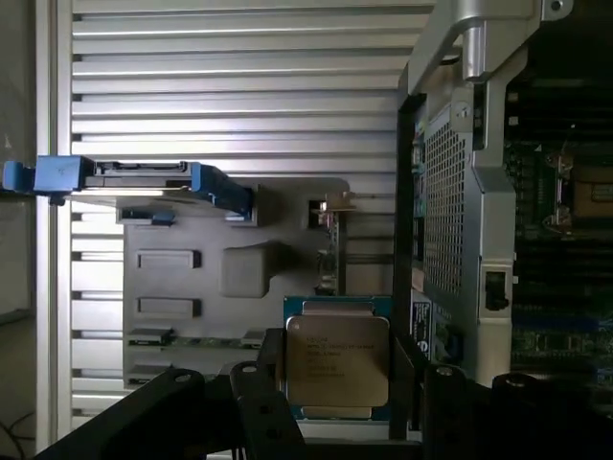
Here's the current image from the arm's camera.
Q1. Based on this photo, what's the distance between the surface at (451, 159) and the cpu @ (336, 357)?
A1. 15.7 cm.

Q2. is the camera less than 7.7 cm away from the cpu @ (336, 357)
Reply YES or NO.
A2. NO.

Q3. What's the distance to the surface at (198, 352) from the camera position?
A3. 34.8 cm.

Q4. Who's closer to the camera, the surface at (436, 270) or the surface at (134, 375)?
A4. The surface at (436, 270).

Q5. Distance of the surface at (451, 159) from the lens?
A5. 23.7 cm.

